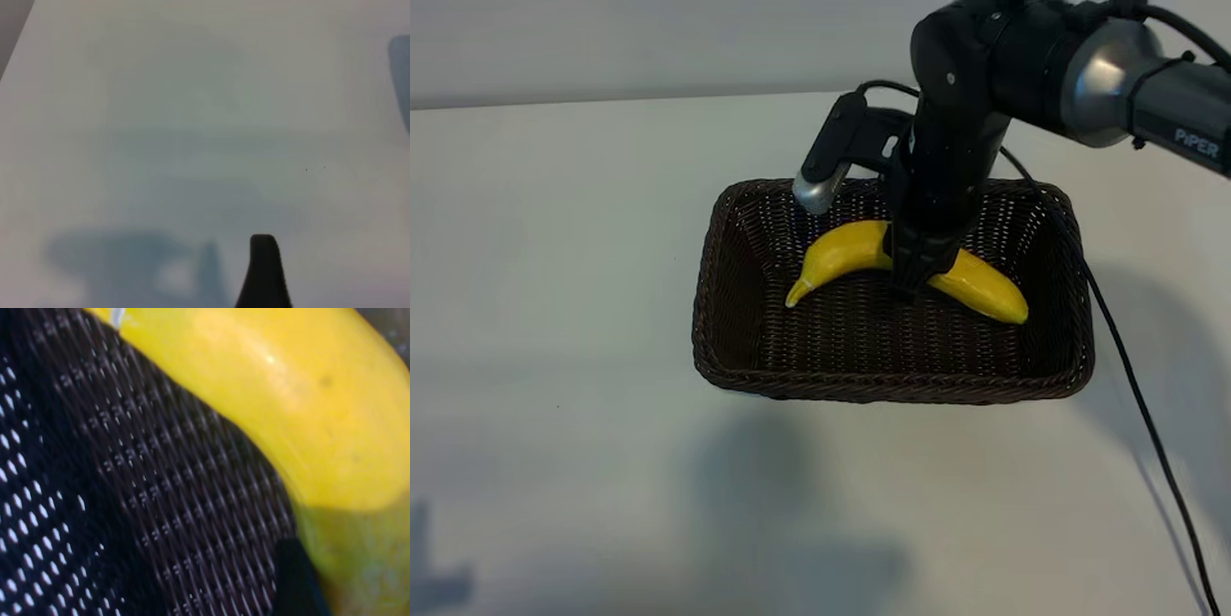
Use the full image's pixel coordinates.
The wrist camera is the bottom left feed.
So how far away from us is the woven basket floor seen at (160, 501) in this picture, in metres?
0.222 m

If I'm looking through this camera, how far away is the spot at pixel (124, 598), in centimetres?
23.0 cm

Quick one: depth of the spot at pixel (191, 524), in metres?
0.227 m

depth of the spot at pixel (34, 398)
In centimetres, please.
20.0 cm

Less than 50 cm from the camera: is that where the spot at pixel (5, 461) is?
Yes

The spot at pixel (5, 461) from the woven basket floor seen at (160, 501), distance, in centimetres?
9.7 cm

